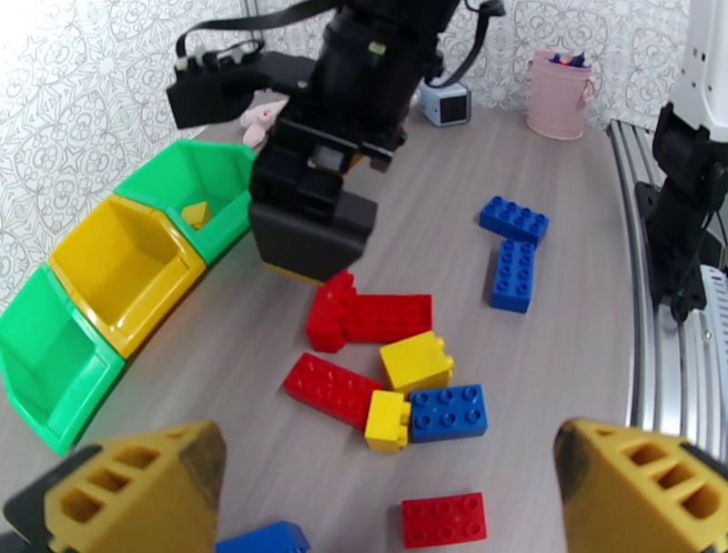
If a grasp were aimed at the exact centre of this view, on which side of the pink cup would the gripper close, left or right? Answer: Left.
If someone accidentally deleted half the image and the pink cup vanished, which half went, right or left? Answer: Right.
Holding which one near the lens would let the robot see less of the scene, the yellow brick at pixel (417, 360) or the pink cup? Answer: The pink cup.
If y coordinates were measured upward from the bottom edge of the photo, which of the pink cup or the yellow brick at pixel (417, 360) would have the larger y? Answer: The pink cup.
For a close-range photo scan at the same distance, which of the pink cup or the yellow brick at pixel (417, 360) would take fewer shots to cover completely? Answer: The yellow brick.
